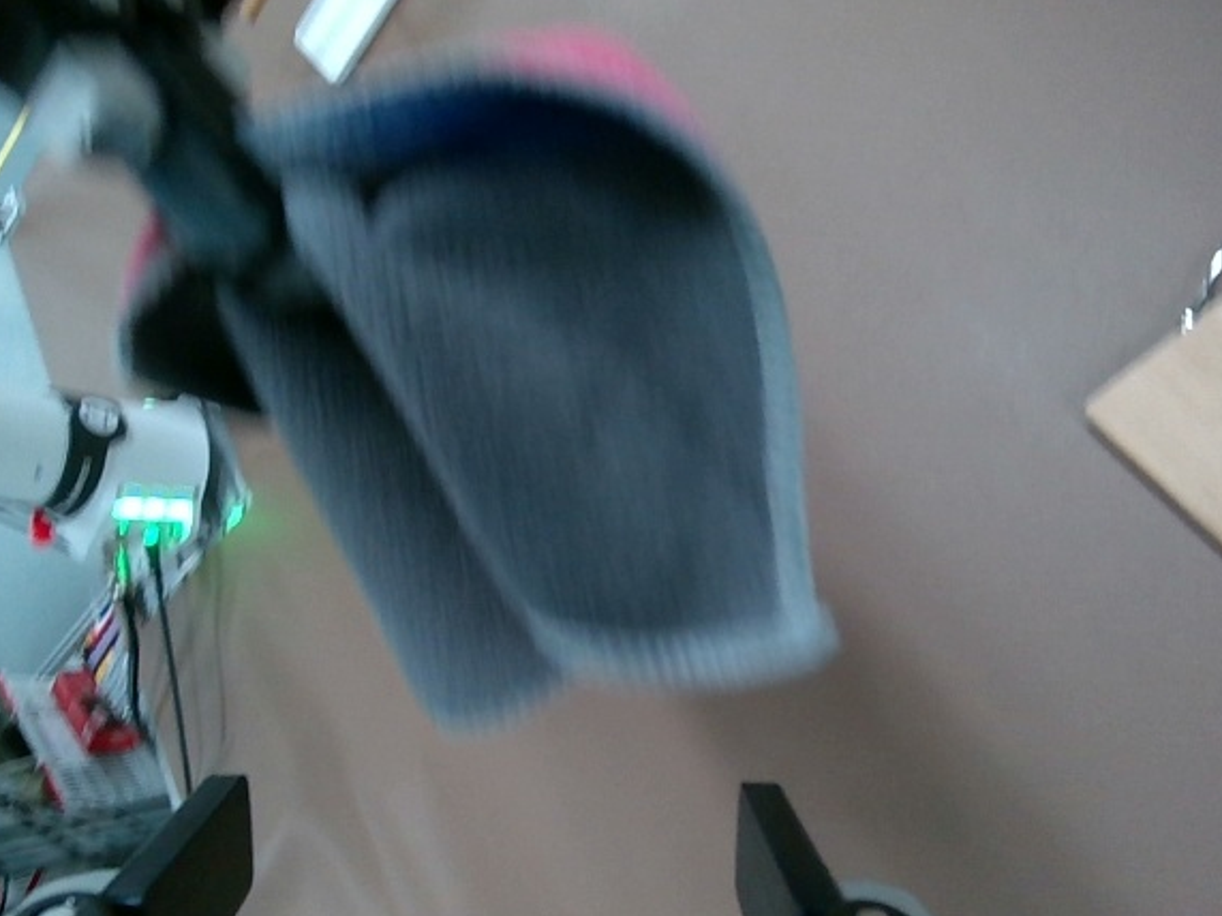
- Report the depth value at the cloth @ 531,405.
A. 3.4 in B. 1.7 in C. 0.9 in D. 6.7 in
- D
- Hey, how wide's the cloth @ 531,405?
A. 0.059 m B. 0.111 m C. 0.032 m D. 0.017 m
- B
